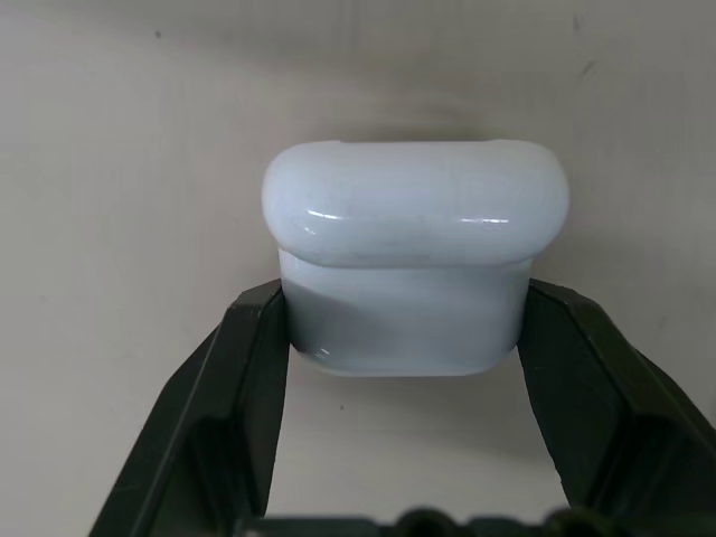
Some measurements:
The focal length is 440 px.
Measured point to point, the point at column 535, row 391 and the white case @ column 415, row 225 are four centimetres apart.
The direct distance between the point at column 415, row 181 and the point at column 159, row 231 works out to six centimetres.
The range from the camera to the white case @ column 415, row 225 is seven centimetres.
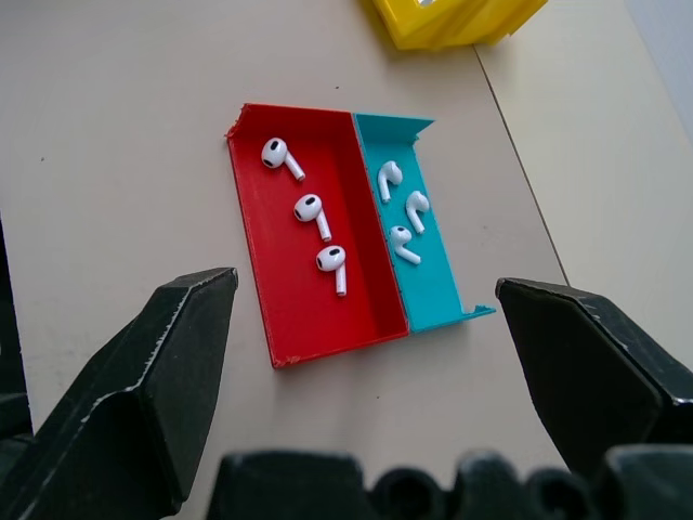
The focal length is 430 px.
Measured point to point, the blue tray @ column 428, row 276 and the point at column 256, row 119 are fifteen centimetres apart.
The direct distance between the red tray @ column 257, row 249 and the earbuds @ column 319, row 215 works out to five centimetres.
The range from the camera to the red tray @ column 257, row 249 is twenty-four centimetres.
